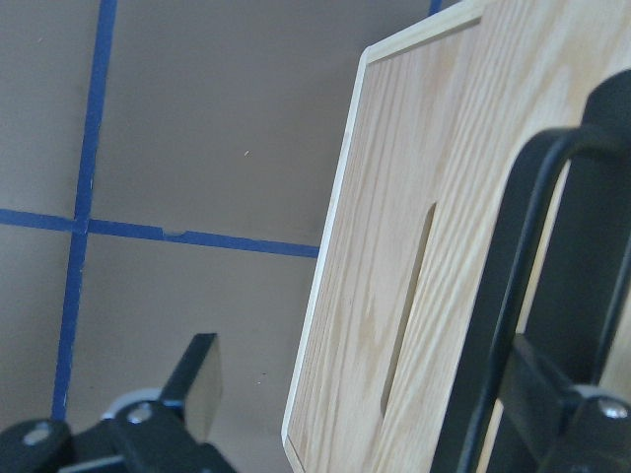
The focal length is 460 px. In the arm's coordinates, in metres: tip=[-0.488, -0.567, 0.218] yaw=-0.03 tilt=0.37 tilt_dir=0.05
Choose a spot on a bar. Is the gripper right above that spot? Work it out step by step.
Bar: at (515, 286)
Spot straight below the gripper: (243, 240)
Offset right in the picture ≈ 0.033 m
Offset up in the picture ≈ 0.028 m (as if seen from straight overhead; perspective puts the point's pixel below the landing spot)
Picture right, in the arm's axes = (cos(yaw), sin(yaw)) = (cos(-0.03), sin(-0.03)) = (1.000, -0.030)
Picture up, in the arm's axes = (-sin(yaw), cos(yaw)) = (0.030, 1.000)
Move = offset right × picture right + offset up × picture up = 0.033 × (1.000, -0.030) + 0.028 × (0.030, 1.000) = (0.034, 0.027) m
New position = tip + move = (-0.488, -0.567) + (0.034, 0.027) = (-0.454, -0.540) m
Distance to move = √(0.034² + 0.027²) = 0.043 m
Lined up (within 0.02 m)? 0.043 ≥ 0.02, so no
